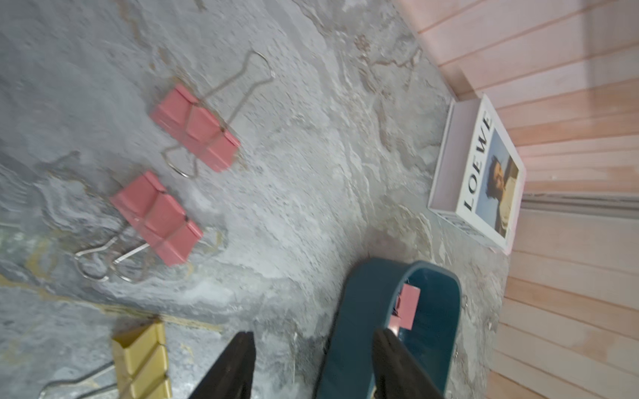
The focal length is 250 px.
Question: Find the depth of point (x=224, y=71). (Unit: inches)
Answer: About 7 inches from the camera.

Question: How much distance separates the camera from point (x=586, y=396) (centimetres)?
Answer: The camera is 58 centimetres from point (x=586, y=396).

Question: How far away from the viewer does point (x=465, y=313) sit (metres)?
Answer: That's 0.51 metres.

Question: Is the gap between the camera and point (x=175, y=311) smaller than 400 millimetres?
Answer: yes

